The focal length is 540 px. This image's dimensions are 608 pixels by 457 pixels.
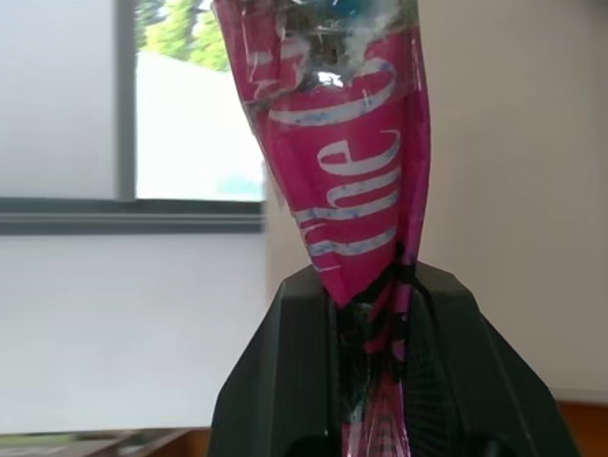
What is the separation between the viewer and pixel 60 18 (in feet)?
2.766

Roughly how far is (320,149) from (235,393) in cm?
3.2

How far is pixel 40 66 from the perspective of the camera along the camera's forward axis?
2.722 feet

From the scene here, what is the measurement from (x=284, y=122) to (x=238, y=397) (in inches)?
1.33

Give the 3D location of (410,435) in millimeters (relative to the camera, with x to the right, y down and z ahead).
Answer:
(16, 31, 80)

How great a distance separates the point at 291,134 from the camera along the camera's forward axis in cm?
6.7

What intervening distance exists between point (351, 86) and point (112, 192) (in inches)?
32.62

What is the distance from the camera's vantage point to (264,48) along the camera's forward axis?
0.065m

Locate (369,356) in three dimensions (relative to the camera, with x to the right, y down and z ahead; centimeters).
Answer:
(1.0, 1.9, 8.0)

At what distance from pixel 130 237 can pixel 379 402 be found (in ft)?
2.508

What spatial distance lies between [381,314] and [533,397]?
23 millimetres

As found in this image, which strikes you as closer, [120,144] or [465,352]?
[465,352]

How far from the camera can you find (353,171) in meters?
0.067

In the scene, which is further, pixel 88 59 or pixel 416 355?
pixel 88 59

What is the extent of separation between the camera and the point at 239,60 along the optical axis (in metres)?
0.067

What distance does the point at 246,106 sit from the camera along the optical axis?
68mm

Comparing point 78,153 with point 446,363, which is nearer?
point 446,363

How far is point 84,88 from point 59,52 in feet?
0.216

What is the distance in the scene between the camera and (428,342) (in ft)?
0.231

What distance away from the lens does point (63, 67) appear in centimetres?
83.9

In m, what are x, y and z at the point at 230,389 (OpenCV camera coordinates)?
(-0.009, 0.020, 0.066)
